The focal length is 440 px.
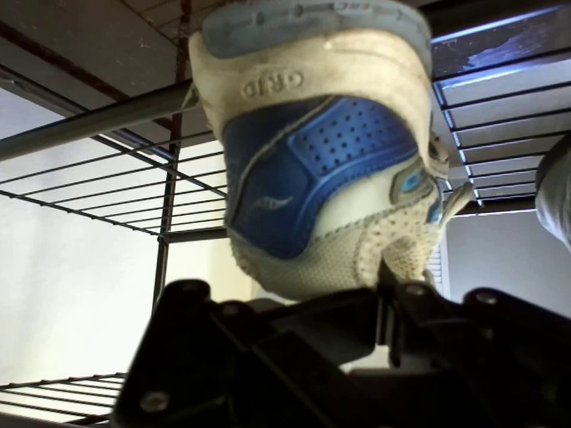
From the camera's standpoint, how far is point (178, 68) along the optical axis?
0.48m

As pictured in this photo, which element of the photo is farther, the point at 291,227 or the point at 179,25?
the point at 179,25

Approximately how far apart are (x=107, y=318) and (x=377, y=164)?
90.6 cm

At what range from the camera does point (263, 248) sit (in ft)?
0.45

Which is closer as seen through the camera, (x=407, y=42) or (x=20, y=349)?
(x=407, y=42)

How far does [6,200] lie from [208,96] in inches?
30.22

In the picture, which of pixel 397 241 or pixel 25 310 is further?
pixel 25 310

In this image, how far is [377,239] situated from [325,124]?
0.04m

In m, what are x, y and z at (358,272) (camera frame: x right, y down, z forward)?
(0.022, 0.018, 0.133)

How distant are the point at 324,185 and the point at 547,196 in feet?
0.65

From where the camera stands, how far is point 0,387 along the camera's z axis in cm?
69.7

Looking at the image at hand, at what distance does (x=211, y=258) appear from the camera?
123.0 cm

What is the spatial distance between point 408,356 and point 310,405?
0.04m

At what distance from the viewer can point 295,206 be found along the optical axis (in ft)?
0.43

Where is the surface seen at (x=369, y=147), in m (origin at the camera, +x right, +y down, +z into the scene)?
(0.025, -0.020, 0.132)

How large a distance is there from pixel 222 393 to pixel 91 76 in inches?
19.73

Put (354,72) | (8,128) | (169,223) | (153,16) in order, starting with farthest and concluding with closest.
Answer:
(8,128)
(169,223)
(153,16)
(354,72)

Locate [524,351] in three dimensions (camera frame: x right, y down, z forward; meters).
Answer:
(0.060, 0.034, 0.109)

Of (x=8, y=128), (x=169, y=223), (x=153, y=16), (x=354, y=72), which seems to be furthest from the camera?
(x=8, y=128)

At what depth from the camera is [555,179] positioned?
0.791 ft

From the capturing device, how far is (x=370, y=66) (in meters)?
0.13

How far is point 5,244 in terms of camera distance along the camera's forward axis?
752mm

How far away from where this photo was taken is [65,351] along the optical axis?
32.59 inches
